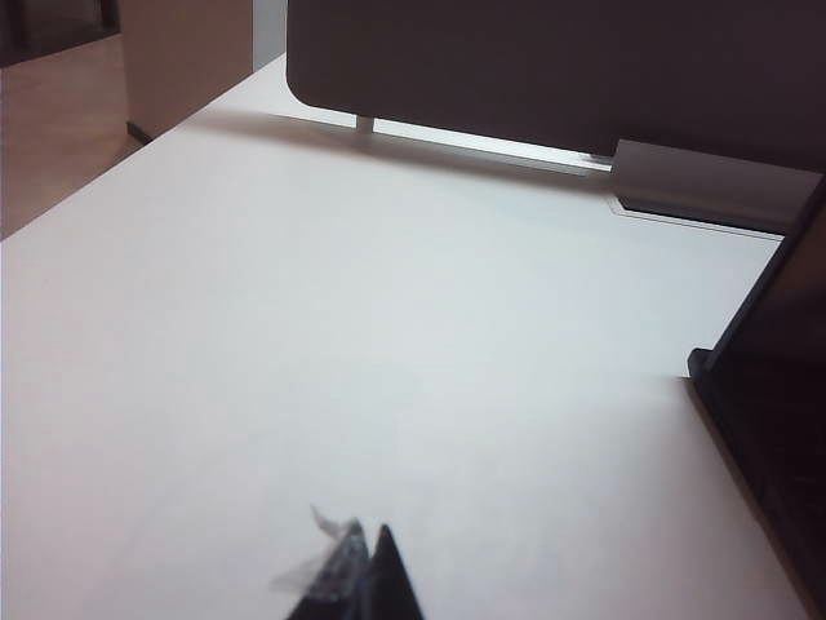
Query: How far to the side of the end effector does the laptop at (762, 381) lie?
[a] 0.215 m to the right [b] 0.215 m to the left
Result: [a]
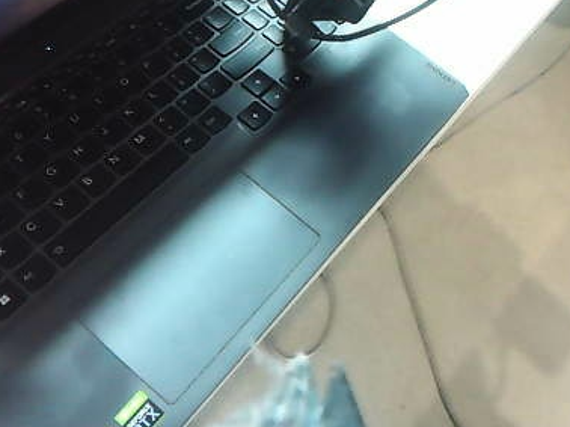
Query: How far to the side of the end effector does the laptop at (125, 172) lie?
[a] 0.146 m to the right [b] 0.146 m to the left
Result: [b]
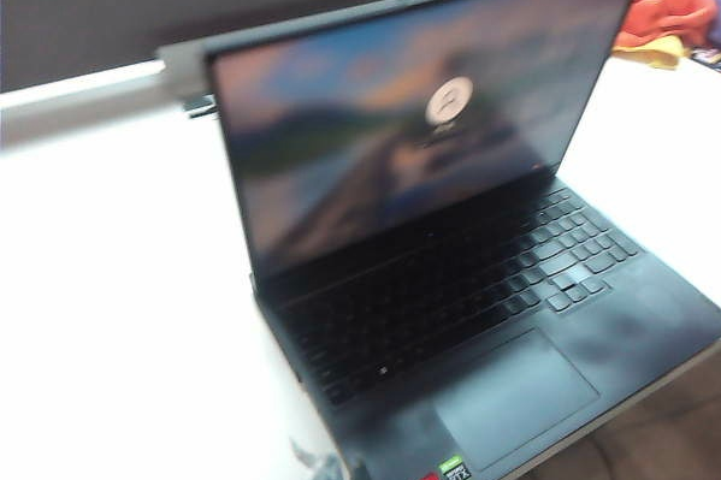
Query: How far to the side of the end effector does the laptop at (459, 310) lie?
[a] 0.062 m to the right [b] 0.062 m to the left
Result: [a]
